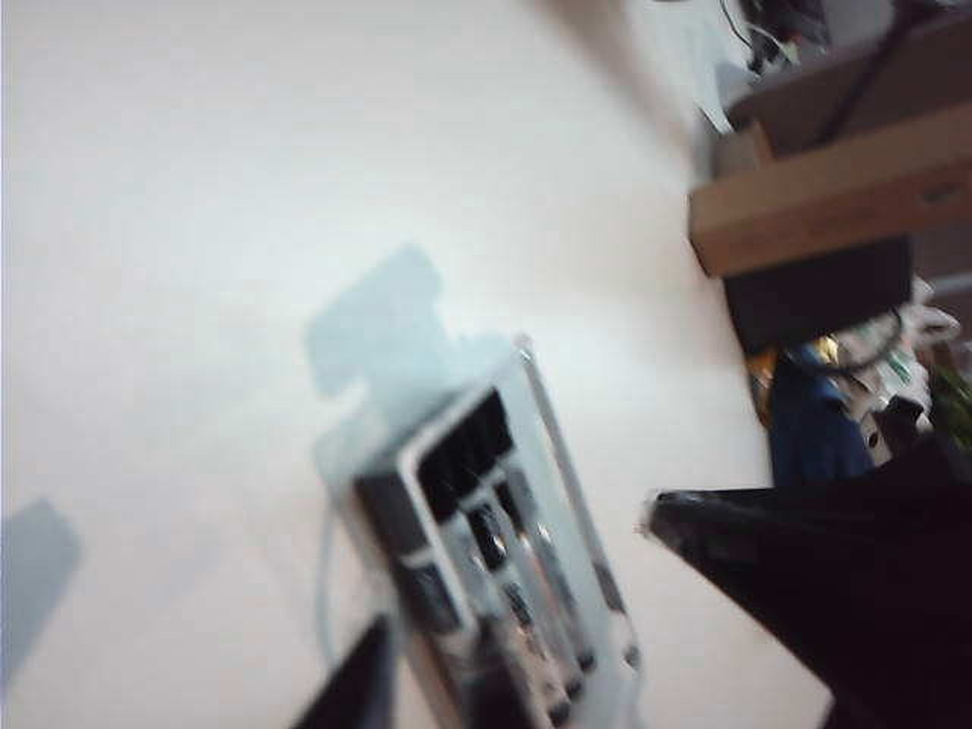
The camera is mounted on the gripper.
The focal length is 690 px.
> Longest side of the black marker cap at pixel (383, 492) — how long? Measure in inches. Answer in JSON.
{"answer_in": 1.1}
